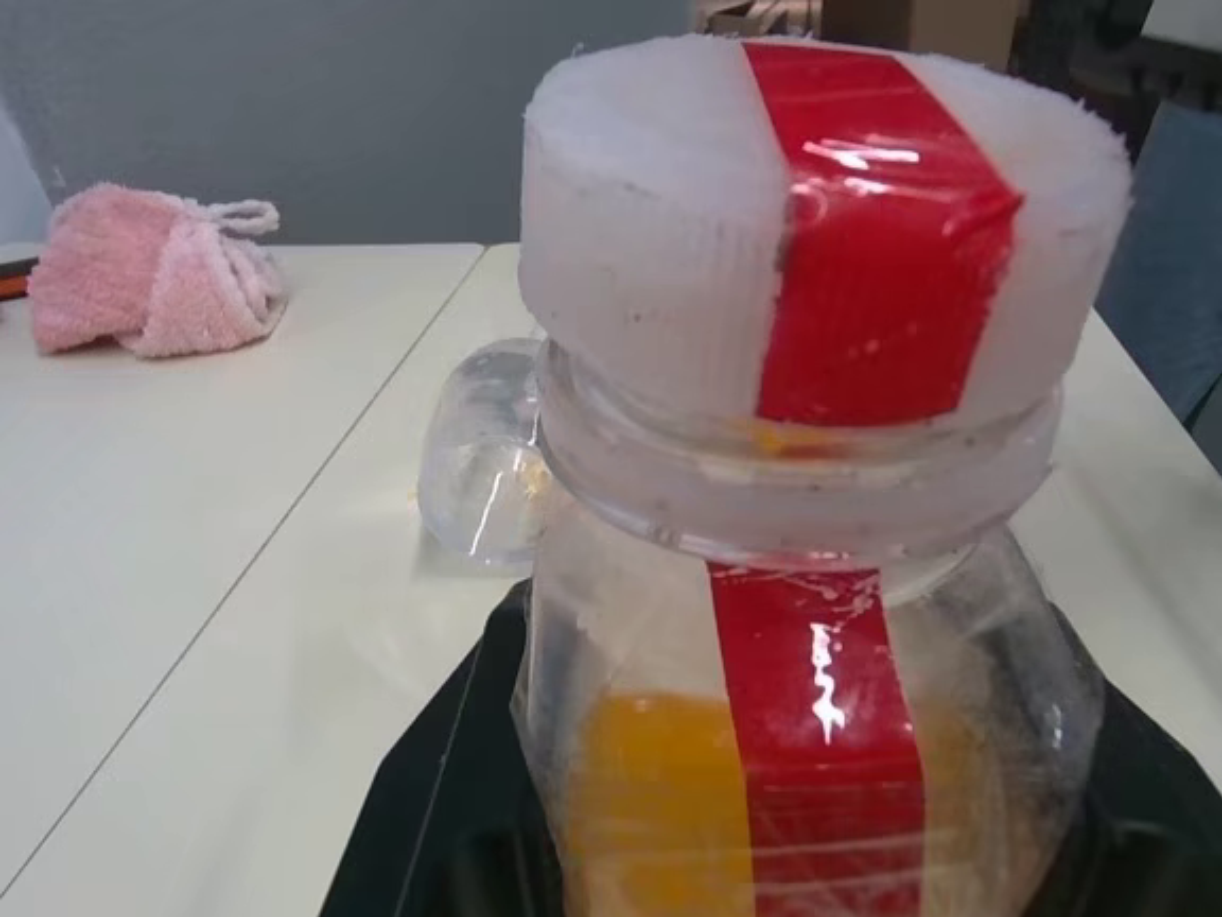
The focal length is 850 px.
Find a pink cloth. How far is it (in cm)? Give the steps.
Pixel: (149, 270)
Opposite edges: (154, 356), (161, 195)
Span in pixels = sqrt((161 - 154)^2 + (356 - 195)^2) = 161 px
True span ≈ 9.4 cm
Depth = focal length * true span / span in pixels = 850 * 9.4 / 161 = 49.6 cm
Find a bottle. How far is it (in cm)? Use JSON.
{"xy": [809, 712], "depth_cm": 5.8}
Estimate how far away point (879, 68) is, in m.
0.066
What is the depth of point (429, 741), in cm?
6.6
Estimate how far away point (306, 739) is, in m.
0.255
